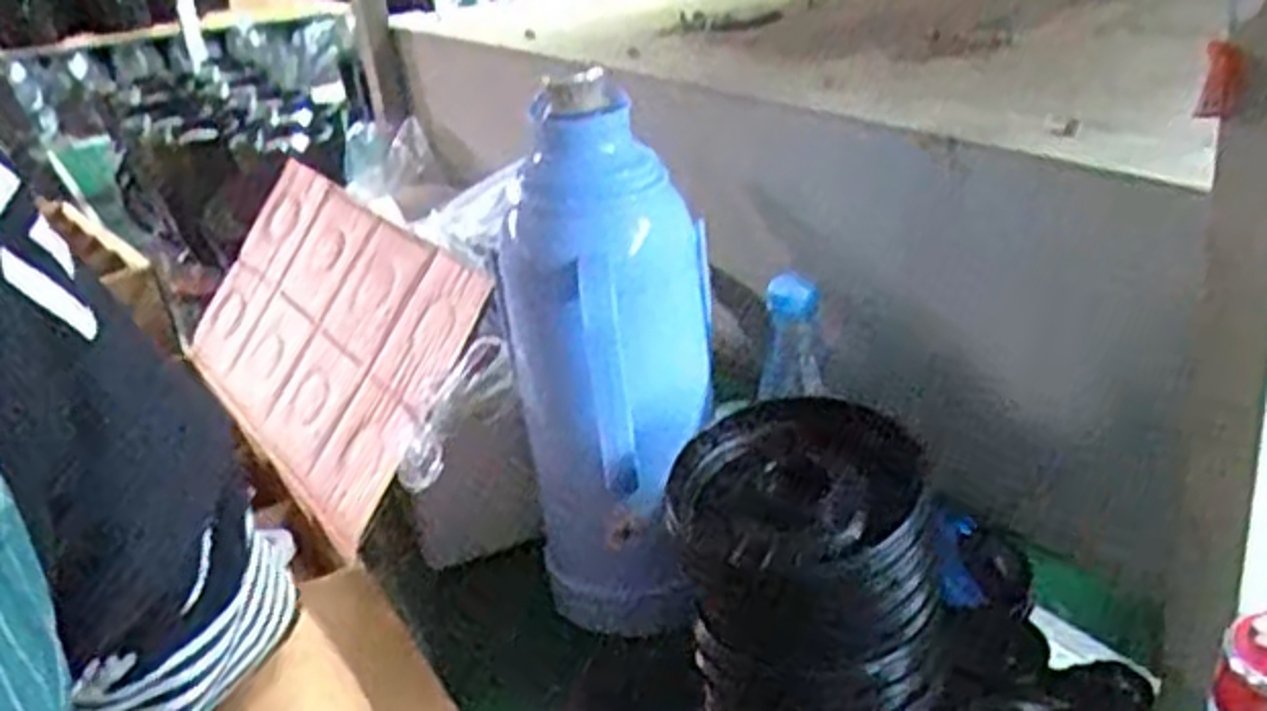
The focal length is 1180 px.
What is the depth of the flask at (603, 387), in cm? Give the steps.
Endpoints: (585, 68), (646, 636)
True size ~ 36.0 cm
Size in the image = sqrt((646 - 585)**2 + (636 - 68)**2) = 571 px
Depth = focal length * true size / size in the image = 1180 * 36.0 / 571 = 74.4 cm
